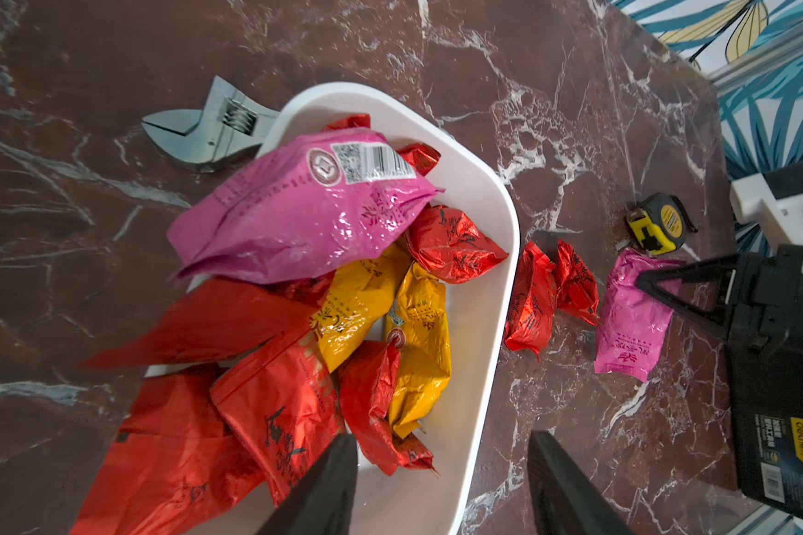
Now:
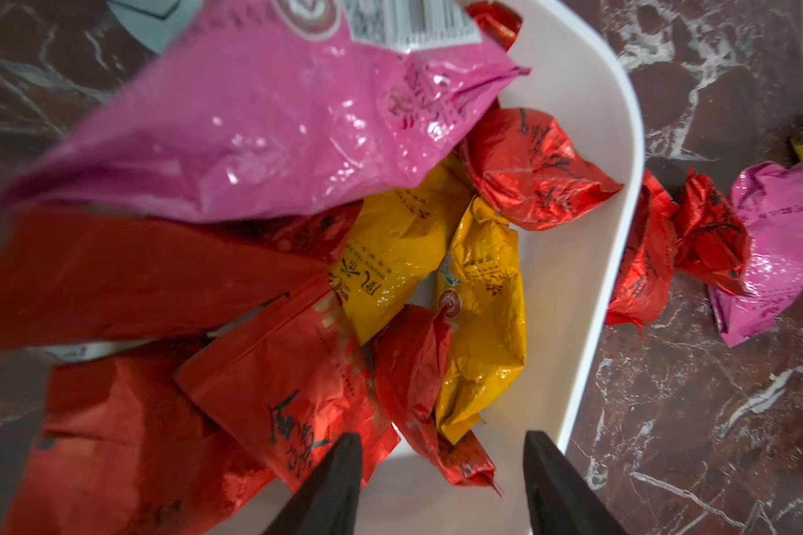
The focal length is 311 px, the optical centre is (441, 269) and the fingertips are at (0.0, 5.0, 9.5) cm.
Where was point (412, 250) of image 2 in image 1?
[370, 299]
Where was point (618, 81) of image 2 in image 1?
[500, 191]
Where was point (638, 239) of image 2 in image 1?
[527, 287]
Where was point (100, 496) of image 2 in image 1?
[155, 476]
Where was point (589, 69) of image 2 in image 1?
[482, 182]
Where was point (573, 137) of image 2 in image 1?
[476, 223]
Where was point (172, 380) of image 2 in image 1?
[208, 392]
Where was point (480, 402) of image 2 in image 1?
[421, 405]
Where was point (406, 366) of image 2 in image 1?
[367, 382]
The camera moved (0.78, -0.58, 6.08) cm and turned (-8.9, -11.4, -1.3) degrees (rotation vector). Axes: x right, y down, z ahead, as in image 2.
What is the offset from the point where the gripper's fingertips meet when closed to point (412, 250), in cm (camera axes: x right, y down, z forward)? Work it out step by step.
Same point in image 1: (370, 299)
Lens distortion: small
Corrected for the turn = (370, 299) rotated by (8.9, 11.4, 1.3) degrees = (433, 249)
Parallax in x = 433 - 412 = 21 px
Pixels from centre = 433 - 441 = -8 px
Depth = (focal length · move right - pixels from centre · move ahead) / parallax = (311 · 0.78 - (-8) · 6.08) / 21 = (242.58 - (-48.64)) / 21 = 291.22 / 21 = 13.9 cm
Right of the camera = (x - centre x) · depth / focal length = (412 - 441) · 13.9 / 311 = -1.3 cm
Down from the camera = (y - centre y) · depth / focal length = (250 - 269) · 13.9 / 311 = -0.8 cm
Offset = (right, down, depth) - fingertips = (-1.3, -0.8, 13.9) - (0.0, 5.0, 9.5) = (-1.3, -5.8, 4.4) cm
Between the fingers? no
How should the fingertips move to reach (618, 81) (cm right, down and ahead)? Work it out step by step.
Same point in image 1: (500, 191)
Lens distortion: small
Corrected for the turn = (500, 191) rotated by (8.9, 11.4, 1.3) degrees = (576, 132)
Parallax in y = 132 - 81 = 51 px
Pixels from centre = 132 - 269 = -137 px
Depth = (focal length · move down - pixels from centre · move ahead) / parallax = (311 · (-0.58) - (-137) · 6.08) / 51 = (-180.38 - (-832.96)) / 51 = 652.58 / 51 = 12.8 cm
Right of the camera ≈ 7.3 cm
Down from the camera ≈ -7.3 cm
Offset = (right, down, depth) - fingertips = (7.3, -7.3, 12.8) - (0.0, 5.0, 9.5) = (7.3, -12.3, 3.3) cm
Between the fingers? no
